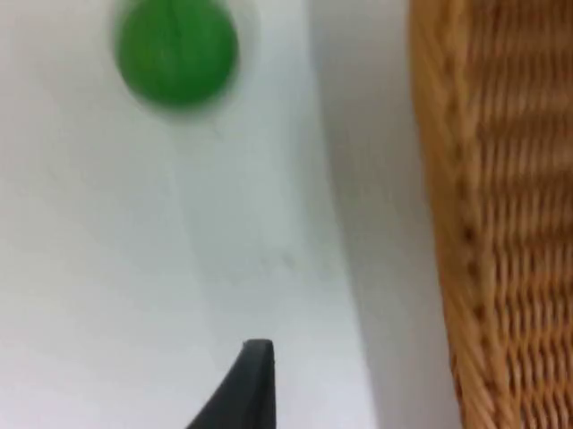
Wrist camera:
Q1. What's the camera's distance to the green ball at (177, 53), in inches?
A1. 7.8

Q2. what is distance of the point at (405, 370) to the camera
I need it in inches.
A2. 9.6

Q3. Checking: how far is the point at (169, 89) from my camera right now, in inches?
A3. 8.0

Q4. What's the 3D distance the green ball at (177, 53) to the point at (331, 325), in inches?
A4. 5.0

Q5. Distance, the point at (303, 122) to the point at (118, 315), in inches?
A5. 4.4

Q6. Please tell me the depth of the point at (331, 325) as seen from the camera. I need it in inches.
A6. 9.4

Q7. How far does the camera sit from the point at (303, 122), in inches?
A7. 9.3

Q8. Camera distance of the point at (36, 373), in inches?
A8. 8.5

